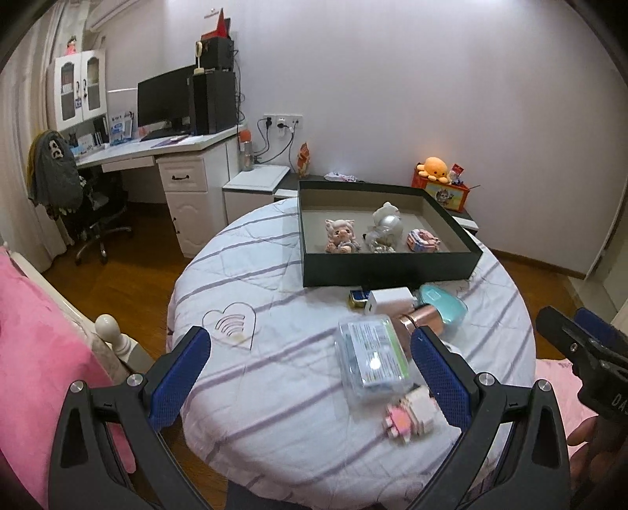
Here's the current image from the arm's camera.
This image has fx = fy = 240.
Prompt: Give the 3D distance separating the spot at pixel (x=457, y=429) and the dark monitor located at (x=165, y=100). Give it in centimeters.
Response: 190.0 centimeters

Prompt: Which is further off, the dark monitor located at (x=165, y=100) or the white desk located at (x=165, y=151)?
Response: the dark monitor

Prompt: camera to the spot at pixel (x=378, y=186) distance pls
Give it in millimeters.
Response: 477 millimeters

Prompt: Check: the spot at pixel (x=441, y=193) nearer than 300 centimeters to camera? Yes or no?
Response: yes

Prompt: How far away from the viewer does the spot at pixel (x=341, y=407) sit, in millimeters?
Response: 193 millimeters

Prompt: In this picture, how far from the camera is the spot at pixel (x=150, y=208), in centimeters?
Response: 188.0 centimeters

